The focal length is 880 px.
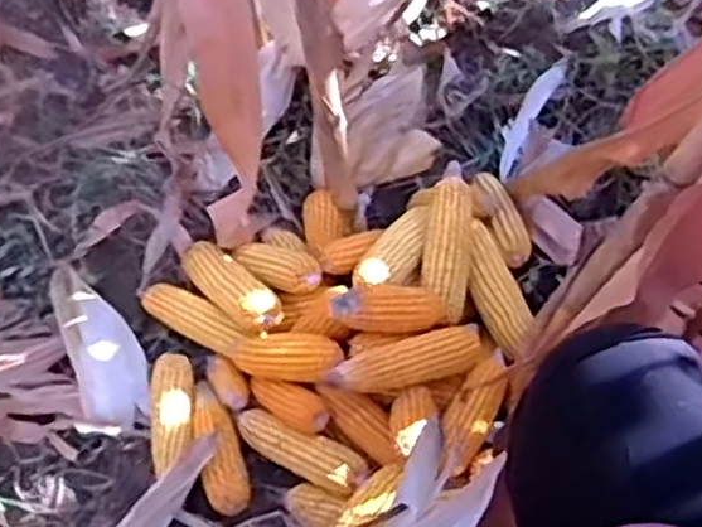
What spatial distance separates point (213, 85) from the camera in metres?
0.776

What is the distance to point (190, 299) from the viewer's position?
3.473ft

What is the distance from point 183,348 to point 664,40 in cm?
74.0

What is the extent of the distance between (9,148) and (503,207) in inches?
29.36

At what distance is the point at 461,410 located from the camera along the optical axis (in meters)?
0.919

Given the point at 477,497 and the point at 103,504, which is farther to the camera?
the point at 103,504

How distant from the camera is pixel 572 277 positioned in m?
0.751

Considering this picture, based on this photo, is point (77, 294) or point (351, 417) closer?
point (351, 417)

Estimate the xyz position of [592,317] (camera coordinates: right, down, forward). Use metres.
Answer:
(0.165, 0.036, 0.589)

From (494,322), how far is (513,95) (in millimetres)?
349

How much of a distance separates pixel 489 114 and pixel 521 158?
8.3 cm

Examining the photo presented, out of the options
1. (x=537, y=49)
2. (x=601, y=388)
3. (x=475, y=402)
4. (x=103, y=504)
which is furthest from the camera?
(x=537, y=49)

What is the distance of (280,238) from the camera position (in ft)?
3.682

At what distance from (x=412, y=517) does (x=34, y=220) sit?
0.798m

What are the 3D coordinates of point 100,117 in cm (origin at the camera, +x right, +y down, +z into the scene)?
(-35.8, -20.8, 128.3)

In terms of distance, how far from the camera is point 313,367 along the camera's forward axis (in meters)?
0.947

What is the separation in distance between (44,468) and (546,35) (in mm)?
861

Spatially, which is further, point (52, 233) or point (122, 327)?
point (52, 233)

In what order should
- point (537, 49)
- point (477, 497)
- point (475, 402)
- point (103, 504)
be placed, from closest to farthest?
1. point (477, 497)
2. point (475, 402)
3. point (103, 504)
4. point (537, 49)

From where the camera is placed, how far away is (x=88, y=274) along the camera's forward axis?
1.154 metres

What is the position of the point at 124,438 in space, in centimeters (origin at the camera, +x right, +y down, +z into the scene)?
(-26.5, 20.5, 102.8)

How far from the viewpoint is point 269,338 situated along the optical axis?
0.985m

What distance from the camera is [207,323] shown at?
1032 millimetres
